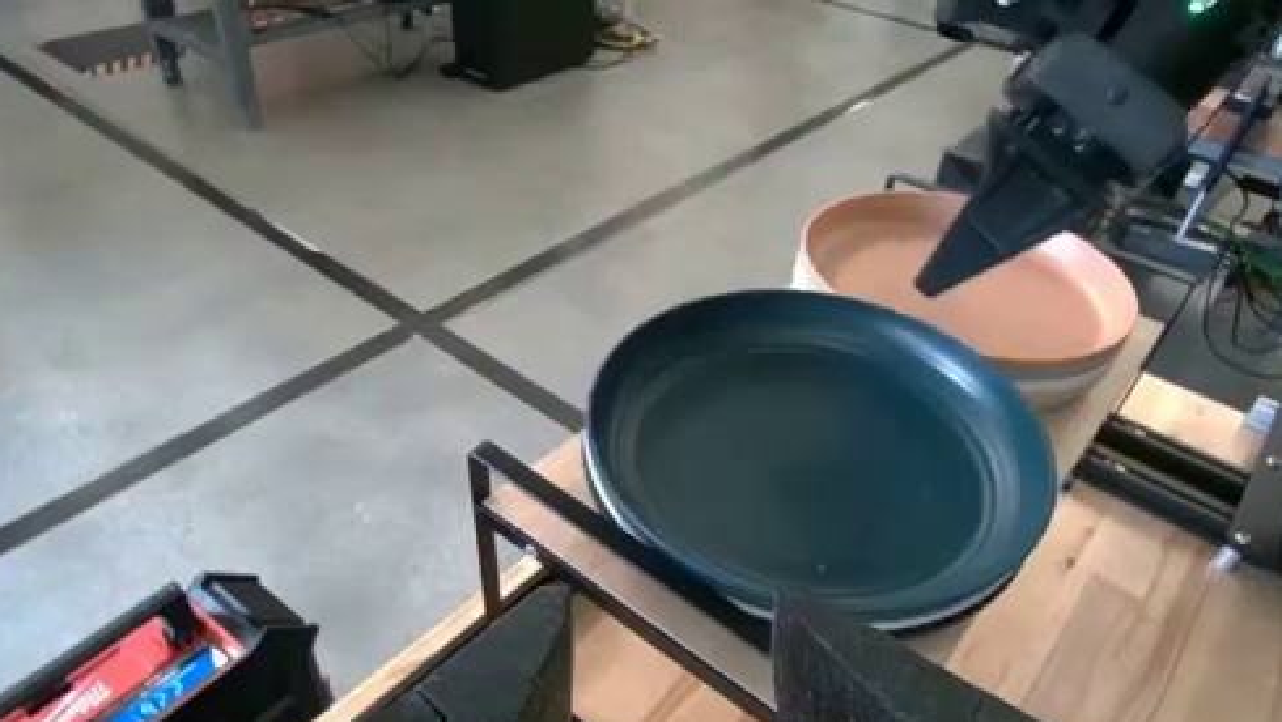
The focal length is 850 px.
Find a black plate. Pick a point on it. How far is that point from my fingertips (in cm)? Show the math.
Where the fingertips would meet: pixel (686, 625), depth ~ 11.0 cm
Black plate: pixel (820, 459), depth ~ 38.1 cm
Forward = object depth - fingertip depth = 38.1 - 11.0 = 27.1 cm
Right of the fingertips ~ 8.5 cm
Down from the fingertips ~ -2.7 cm
Total distance = sqrt(forward**2 + right**2 + down**2) = sqrt(27.1**2 + 8.5**2 + (-2.7)**2) = 28.5 cm
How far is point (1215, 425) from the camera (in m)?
0.686
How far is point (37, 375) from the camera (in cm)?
203.5
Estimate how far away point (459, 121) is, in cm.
329.2
